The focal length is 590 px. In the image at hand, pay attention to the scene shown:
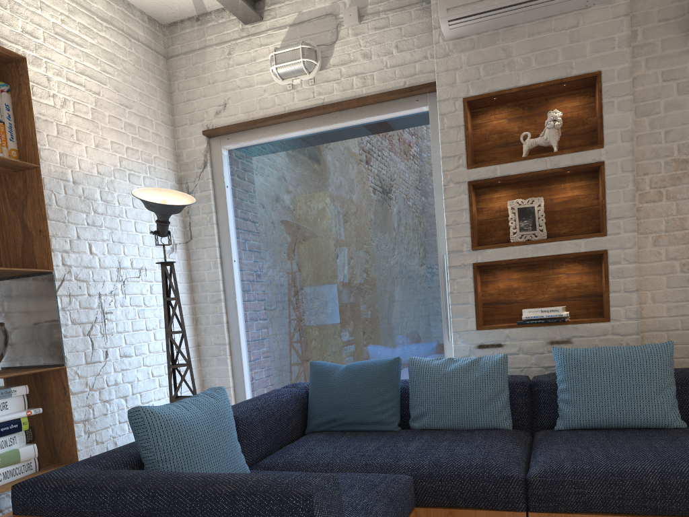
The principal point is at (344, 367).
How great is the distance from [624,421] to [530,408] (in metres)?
0.47

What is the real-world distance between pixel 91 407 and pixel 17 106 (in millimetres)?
1492

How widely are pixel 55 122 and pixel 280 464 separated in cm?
211

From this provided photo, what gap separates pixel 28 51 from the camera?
2.87 meters

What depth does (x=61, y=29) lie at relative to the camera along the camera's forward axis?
308 cm

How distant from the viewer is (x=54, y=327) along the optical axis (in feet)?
8.10

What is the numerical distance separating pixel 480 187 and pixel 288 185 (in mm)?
1261

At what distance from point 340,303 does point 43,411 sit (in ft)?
6.26

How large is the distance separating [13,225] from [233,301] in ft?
5.49

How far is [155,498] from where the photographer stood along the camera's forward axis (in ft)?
5.21

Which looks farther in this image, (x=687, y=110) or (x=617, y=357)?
(x=687, y=110)

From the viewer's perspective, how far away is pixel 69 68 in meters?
3.12

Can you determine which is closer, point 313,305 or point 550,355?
point 550,355

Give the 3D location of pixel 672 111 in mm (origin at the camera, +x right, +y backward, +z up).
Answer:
(1670, -2986, 1305)

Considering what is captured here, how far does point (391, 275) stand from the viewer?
3.68 m

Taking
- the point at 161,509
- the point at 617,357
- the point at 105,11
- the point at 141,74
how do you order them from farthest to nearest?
the point at 141,74 → the point at 105,11 → the point at 617,357 → the point at 161,509

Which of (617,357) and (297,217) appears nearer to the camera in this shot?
(617,357)

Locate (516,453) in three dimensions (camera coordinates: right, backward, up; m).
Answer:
(0.74, -2.51, -0.37)

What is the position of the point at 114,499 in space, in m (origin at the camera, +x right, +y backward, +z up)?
(-0.64, -1.63, -0.37)

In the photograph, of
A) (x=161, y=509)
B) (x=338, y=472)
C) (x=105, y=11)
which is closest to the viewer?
(x=161, y=509)

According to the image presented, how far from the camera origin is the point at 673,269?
3.07 metres

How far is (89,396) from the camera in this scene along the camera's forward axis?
3.15 m

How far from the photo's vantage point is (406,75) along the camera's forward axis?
11.2ft
